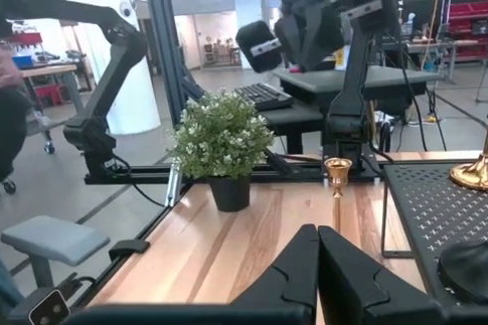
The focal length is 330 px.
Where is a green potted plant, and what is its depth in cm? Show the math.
Position in the image: (223, 141)
Edges: (175, 131), (256, 162)
Size in pixels = √((256 − 175)² + (162 − 131)²) = 87 px
Physical size ≈ 14.5 cm
Distance = focal length × physical size ÷ size in pixels = 330 × 14.5 ÷ 87 = 55.0 cm
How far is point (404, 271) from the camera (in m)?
0.45
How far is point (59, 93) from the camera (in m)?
3.87
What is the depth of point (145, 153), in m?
3.23
